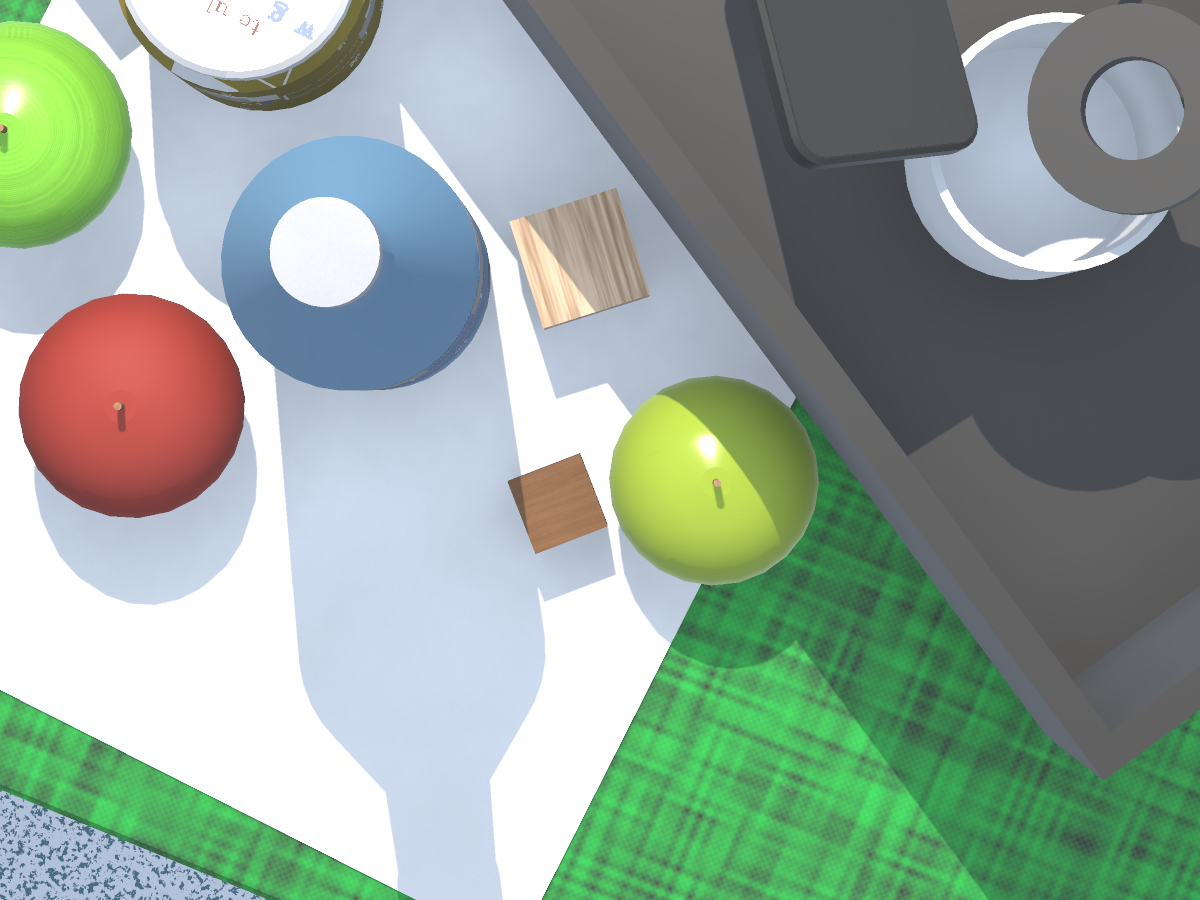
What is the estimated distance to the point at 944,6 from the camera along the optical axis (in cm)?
138.8

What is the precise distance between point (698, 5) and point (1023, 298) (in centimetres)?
14.8

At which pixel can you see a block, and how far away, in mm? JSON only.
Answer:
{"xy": [580, 258], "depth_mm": 1469}

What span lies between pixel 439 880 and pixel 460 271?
0.925ft

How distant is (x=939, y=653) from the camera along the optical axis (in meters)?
1.509

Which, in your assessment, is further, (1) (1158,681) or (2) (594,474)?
(2) (594,474)

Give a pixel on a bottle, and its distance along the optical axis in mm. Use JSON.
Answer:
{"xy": [354, 266], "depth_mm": 1205}

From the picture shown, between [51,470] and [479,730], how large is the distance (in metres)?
0.173

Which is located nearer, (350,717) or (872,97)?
(872,97)

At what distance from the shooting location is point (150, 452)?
4.728ft

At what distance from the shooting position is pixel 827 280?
1503 mm

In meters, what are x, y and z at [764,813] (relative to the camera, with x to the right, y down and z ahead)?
(0.056, 0.124, 1.510)

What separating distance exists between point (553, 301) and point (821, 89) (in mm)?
153

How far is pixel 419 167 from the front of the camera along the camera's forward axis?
1314 millimetres

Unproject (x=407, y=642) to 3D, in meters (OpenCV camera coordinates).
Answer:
(-0.065, 0.065, 1.508)

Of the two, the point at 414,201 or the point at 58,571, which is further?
the point at 58,571

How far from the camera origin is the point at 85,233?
150.6cm

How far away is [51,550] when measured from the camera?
4.945 ft

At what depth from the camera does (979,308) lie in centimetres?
150.3
